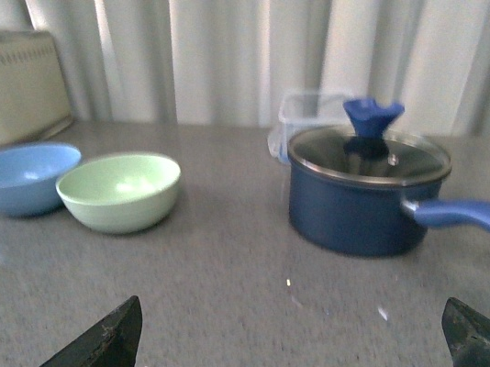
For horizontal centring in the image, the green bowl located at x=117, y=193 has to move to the right.
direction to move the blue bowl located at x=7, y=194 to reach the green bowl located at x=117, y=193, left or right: right
